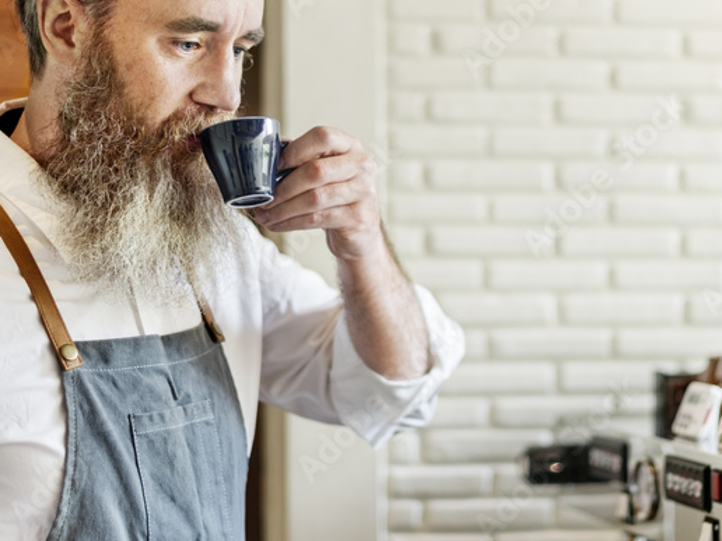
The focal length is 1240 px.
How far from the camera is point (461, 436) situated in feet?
8.52

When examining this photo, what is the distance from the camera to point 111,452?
4.58 feet

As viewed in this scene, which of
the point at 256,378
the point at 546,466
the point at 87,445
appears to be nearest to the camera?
the point at 87,445

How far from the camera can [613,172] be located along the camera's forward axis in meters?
2.62

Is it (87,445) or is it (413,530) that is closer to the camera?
(87,445)

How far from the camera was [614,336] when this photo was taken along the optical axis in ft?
8.65

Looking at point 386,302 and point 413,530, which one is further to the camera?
point 413,530

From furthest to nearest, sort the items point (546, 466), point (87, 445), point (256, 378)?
point (546, 466) → point (256, 378) → point (87, 445)

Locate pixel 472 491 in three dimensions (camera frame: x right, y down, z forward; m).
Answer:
(0.23, 0.47, 2.60)

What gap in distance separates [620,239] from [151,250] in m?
1.42

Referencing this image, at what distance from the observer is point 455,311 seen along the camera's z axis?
8.51 feet

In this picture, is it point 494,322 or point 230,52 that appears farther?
point 494,322

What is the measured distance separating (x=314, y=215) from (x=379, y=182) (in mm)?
1093

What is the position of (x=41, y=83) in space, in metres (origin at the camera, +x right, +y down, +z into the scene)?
(-0.38, -0.22, 1.52)

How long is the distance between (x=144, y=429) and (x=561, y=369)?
137 cm

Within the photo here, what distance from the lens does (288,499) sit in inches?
96.9

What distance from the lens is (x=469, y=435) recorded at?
8.52ft

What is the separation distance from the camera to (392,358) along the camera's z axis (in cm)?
166

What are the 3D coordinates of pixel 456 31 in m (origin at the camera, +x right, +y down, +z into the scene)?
(0.20, -0.50, 2.56)

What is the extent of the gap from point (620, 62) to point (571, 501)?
0.94 m

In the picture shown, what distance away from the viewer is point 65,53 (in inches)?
58.5

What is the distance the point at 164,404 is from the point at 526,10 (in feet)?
4.71

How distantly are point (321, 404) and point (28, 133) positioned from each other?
56 cm
